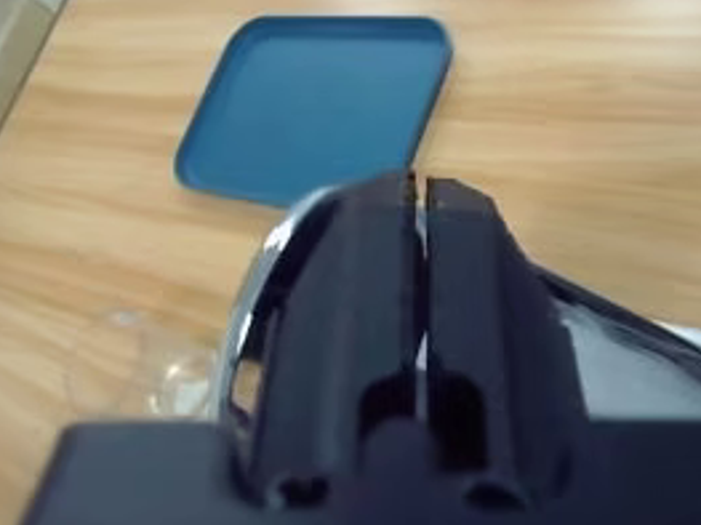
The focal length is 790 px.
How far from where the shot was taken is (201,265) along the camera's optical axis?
64.8 cm

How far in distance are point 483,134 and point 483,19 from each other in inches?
3.98

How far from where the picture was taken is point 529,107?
20.86 inches

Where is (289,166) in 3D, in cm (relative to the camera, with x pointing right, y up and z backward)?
(-4.8, 7.6, -63.0)

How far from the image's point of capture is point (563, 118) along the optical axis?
512mm

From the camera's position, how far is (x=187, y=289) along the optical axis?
0.646m

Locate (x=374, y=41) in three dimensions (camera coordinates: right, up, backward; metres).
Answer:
(0.019, 0.178, -0.633)

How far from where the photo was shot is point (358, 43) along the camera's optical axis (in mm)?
641

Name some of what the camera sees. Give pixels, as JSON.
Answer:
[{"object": "chrome lever", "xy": [246, 323]}]

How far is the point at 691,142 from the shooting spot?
0.456 meters

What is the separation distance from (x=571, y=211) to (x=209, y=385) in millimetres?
291

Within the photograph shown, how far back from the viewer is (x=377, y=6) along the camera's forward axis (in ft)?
2.134

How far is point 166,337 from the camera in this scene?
2.094ft
